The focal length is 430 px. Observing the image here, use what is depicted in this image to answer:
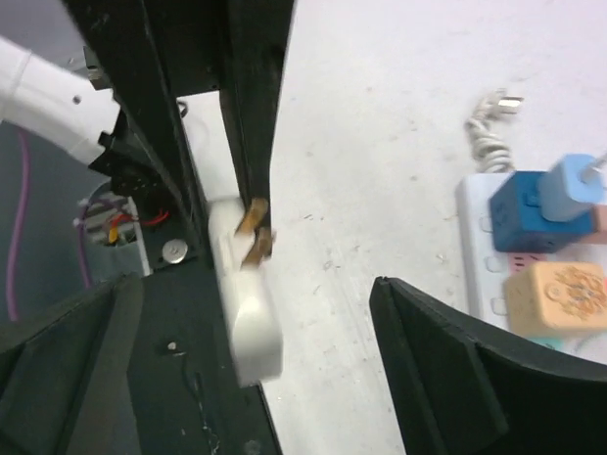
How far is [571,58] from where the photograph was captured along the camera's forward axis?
55.4 centimetres

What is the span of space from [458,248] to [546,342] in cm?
12.1

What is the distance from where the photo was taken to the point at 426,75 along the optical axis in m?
0.558

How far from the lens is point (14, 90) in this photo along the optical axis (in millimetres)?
323

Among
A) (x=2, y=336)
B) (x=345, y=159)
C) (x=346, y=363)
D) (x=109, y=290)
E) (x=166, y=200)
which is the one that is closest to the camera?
(x=2, y=336)

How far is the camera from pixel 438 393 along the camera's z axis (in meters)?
0.097

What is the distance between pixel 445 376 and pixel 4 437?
84 mm

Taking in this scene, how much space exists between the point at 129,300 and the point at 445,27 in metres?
0.589

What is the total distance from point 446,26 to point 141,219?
47.2 cm

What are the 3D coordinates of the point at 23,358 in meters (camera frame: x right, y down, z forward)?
(-0.050, 0.024, 0.071)

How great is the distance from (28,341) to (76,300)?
28 mm

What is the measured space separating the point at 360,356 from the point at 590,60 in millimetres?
461

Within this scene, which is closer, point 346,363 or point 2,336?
point 2,336

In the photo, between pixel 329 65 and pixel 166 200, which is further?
pixel 329 65

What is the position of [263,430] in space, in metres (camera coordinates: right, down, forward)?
(-0.039, 0.200, 0.414)

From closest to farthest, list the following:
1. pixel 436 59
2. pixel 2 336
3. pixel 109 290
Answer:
pixel 2 336 → pixel 109 290 → pixel 436 59

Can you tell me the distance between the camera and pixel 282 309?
0.458 metres

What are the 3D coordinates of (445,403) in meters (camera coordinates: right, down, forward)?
(0.030, 0.038, 0.093)

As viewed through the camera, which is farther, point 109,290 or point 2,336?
point 109,290

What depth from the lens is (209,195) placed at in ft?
1.692

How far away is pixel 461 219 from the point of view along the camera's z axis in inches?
18.81

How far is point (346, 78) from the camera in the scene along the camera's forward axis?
0.564 metres

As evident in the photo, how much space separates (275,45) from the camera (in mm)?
127
